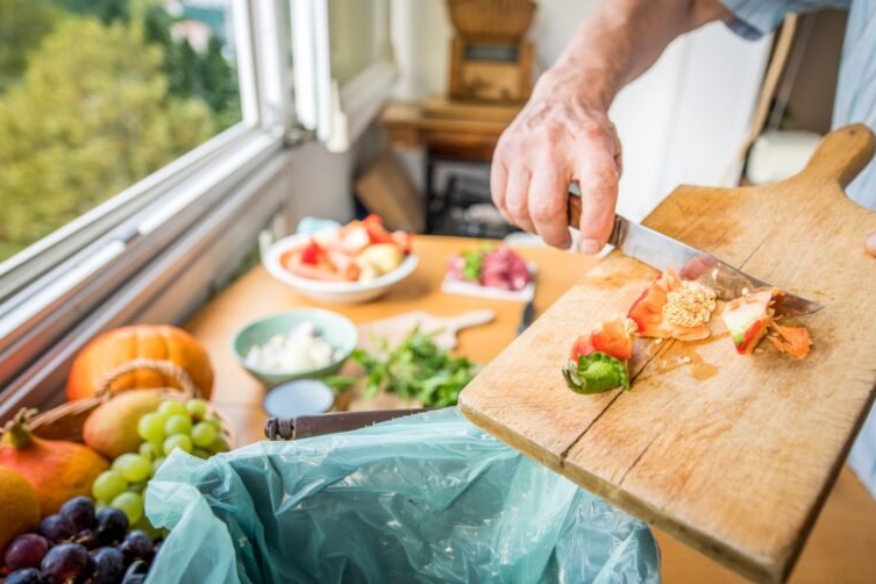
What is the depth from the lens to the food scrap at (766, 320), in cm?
60.8
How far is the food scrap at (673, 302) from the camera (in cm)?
65.0
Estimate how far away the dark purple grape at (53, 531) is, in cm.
61.3
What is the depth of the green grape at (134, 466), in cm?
71.7
